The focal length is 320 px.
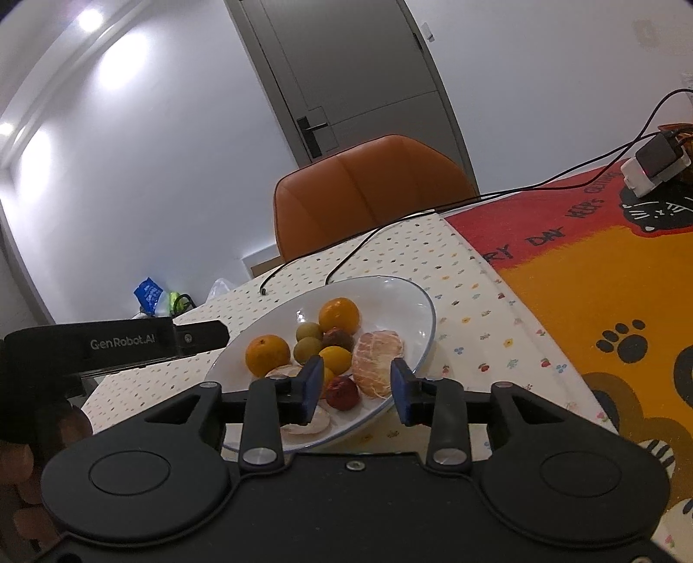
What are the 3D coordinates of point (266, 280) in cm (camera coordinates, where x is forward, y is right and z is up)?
(55.8, -15.9, 1.1)

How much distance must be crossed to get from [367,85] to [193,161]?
103.5 centimetres

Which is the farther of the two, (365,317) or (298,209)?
(298,209)

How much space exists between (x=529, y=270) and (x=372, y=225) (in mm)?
486

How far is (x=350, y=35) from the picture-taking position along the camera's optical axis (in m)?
1.31

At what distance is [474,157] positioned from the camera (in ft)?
4.97

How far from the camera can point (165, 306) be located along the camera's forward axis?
1.74m

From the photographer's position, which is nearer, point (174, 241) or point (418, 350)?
point (418, 350)

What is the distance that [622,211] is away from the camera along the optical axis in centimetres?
29.7

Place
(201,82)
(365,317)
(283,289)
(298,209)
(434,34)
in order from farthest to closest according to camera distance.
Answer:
1. (201,82)
2. (434,34)
3. (298,209)
4. (283,289)
5. (365,317)

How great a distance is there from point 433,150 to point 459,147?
1.04 m

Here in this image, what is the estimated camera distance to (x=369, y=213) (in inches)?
28.97

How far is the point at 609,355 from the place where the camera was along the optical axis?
6.38 inches

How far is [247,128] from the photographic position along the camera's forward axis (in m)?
1.51

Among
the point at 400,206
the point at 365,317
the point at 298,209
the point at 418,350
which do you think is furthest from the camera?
the point at 400,206

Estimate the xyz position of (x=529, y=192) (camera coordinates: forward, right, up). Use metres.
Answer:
(0.453, 0.280, 0.151)

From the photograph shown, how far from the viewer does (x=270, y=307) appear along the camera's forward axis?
448mm

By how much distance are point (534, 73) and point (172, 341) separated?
3.499 ft

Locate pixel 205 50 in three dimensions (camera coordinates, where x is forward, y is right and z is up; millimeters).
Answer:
(1287, -833, 1307)

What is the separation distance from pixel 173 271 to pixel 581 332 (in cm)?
208.8

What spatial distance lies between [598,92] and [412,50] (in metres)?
1.19

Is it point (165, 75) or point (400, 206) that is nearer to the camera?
point (400, 206)

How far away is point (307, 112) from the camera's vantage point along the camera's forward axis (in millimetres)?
1487
